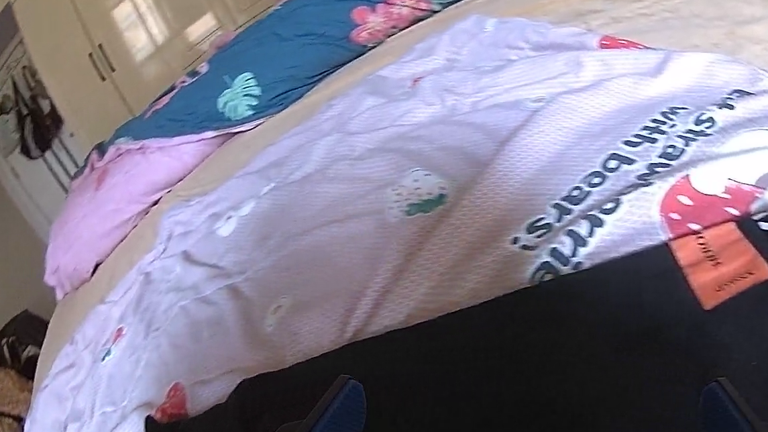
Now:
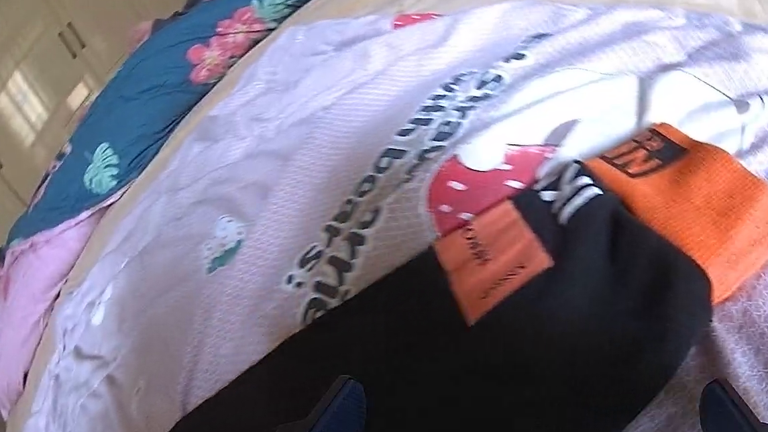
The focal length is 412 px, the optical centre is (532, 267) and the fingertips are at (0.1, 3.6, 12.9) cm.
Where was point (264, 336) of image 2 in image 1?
[480, 284]
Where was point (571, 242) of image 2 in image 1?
out of view
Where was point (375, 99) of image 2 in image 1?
[593, 106]
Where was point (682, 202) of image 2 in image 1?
out of view
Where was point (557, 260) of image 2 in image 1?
out of view
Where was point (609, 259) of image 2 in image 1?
out of view
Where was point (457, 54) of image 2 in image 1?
[670, 88]
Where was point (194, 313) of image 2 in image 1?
[385, 248]
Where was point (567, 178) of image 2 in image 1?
out of view
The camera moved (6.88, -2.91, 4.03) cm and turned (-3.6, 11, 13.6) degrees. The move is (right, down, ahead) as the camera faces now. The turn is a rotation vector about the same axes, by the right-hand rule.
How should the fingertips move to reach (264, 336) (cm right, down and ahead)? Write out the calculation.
In image 1: (480, 284)
Lens distortion: too large to triangulate
Depth ≈ 17.7 cm
Right of the camera ≈ -13.8 cm
Down from the camera ≈ 3.5 cm
From the fingertips = (right, down, depth) - fingertips = (-13.8, 3.5, 17.7) - (0.1, 3.6, 12.9) = (-13.9, -0.1, 4.8) cm
Is that point where the fingertips would close? no
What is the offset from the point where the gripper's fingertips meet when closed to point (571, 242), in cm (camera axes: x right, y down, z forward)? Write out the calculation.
In image 1: out of view, so can't triangulate
Depth ≈ 14.9 cm
Right of the camera = (x - centre x) × depth / focal length = (571 - 532) × 14.9 / 412 = 1.4 cm
Down from the camera = (y - centre y) × depth / focal length = (242 - 267) × 14.9 / 412 = -0.9 cm
From the fingertips = (right, down, depth) - fingertips = (1.4, -0.9, 14.9) - (0.1, 3.6, 12.9) = (1.3, -4.5, 2.0) cm
Is that point where the fingertips would close? no
